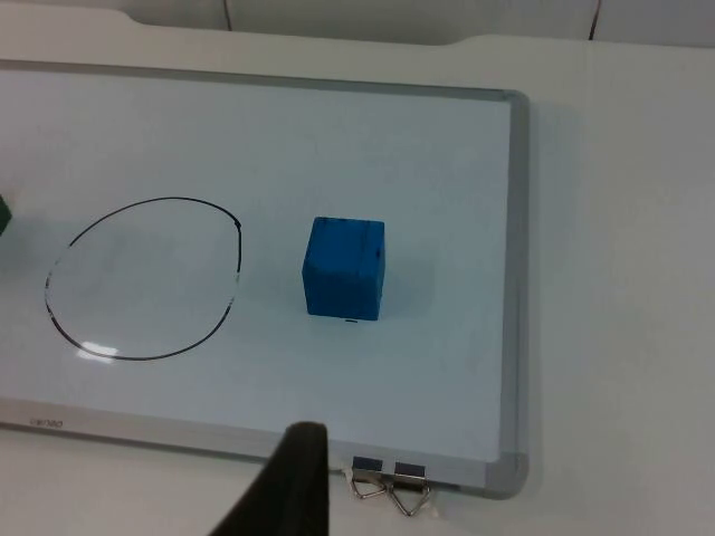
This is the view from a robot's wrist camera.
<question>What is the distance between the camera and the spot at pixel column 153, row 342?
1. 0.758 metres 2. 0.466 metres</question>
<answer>2</answer>
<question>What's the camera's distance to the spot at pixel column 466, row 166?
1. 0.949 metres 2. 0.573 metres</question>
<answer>2</answer>
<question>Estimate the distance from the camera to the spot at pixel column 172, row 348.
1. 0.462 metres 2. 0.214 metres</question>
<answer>1</answer>
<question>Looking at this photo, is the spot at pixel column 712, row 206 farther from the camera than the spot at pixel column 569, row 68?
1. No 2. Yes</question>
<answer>1</answer>
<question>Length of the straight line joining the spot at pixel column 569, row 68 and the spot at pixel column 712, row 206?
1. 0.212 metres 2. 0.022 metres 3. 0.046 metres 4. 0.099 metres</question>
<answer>1</answer>
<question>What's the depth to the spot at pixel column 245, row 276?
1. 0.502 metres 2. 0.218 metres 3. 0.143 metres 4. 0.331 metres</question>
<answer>1</answer>
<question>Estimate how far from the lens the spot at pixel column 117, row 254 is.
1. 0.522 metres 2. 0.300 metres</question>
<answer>1</answer>
